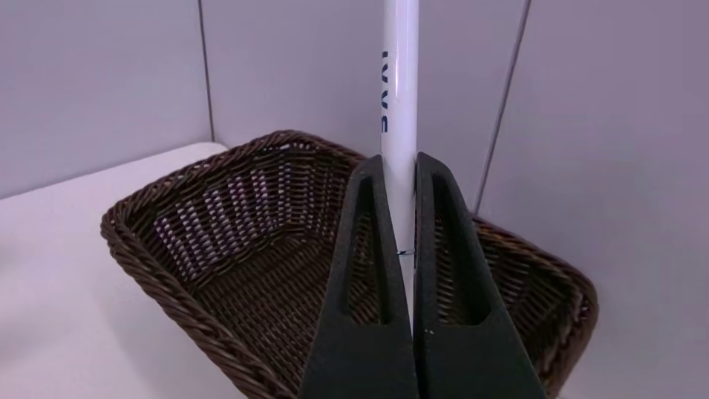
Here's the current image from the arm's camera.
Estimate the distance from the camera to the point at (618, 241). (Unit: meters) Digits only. 0.283
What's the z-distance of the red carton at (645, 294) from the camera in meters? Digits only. not found
